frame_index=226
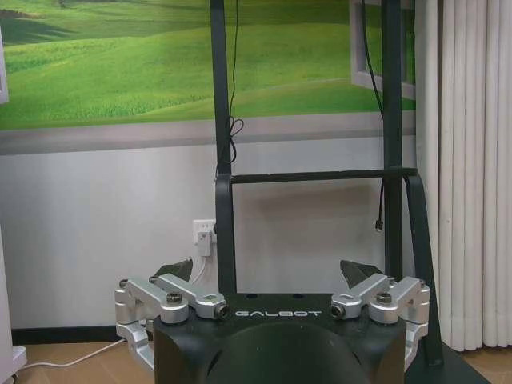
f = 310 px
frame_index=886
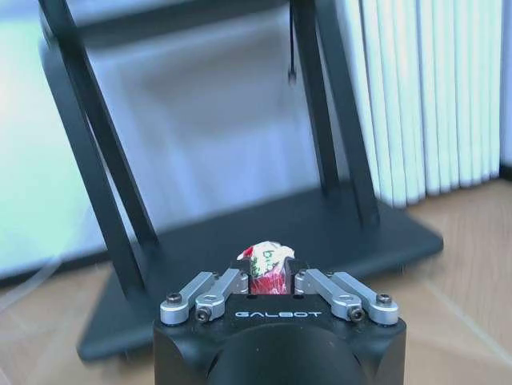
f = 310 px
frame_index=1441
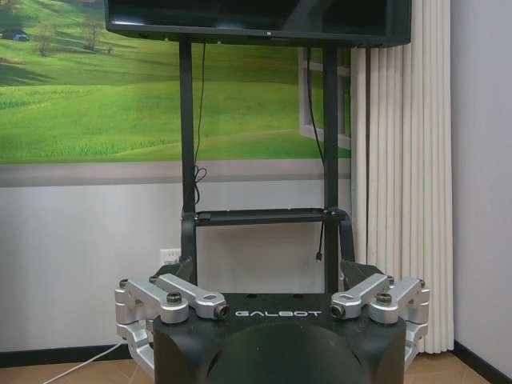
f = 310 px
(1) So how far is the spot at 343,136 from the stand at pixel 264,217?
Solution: 525 mm or so.
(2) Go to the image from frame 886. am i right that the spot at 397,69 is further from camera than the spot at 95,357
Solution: yes
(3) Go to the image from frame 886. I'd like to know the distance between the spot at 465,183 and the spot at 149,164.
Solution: My estimate is 896 mm.
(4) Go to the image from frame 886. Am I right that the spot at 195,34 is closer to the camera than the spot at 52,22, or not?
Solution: no
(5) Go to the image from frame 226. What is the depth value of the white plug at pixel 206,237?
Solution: 1066 mm, roughly.
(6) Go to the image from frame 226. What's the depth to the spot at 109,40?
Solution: Approximately 1045 mm.
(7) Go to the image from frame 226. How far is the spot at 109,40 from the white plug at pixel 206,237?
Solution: The distance is about 739 mm.
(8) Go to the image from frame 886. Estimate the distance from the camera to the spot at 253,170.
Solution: Approximately 947 mm.
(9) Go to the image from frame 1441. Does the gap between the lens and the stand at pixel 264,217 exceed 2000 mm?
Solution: no
